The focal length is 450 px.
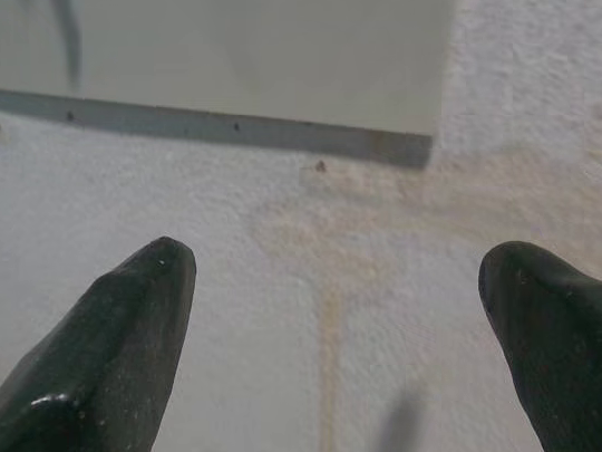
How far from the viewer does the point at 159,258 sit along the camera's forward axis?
0.282 feet

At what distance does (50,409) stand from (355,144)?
119 mm

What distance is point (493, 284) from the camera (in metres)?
0.096

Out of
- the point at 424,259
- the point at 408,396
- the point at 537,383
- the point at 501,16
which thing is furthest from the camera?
the point at 408,396

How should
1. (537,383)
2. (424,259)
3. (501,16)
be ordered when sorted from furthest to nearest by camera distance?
(424,259)
(501,16)
(537,383)

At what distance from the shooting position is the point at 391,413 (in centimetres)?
19.6

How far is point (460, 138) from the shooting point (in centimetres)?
13.5

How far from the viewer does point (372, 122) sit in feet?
0.471

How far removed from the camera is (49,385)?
5.5cm

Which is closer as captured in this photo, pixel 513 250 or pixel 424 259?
pixel 513 250

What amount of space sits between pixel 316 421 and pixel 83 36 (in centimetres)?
19.8

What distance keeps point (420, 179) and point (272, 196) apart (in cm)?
5.7

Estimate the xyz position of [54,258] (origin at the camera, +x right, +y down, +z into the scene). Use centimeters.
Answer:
(-14.2, 1.9, 25.9)

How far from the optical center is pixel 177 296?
8.7cm

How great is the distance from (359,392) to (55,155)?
18.3cm

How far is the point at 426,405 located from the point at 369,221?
3.31 inches

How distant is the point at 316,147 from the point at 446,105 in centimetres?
4.5

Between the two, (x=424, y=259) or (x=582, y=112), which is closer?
(x=582, y=112)

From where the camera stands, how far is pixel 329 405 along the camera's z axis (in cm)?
21.0

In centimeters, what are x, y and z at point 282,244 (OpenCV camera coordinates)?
(-0.7, 0.8, 18.3)

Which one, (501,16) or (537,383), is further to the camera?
(501,16)

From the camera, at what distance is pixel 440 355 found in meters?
0.172

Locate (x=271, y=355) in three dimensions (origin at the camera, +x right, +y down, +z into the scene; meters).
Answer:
(-0.014, 0.061, 0.212)
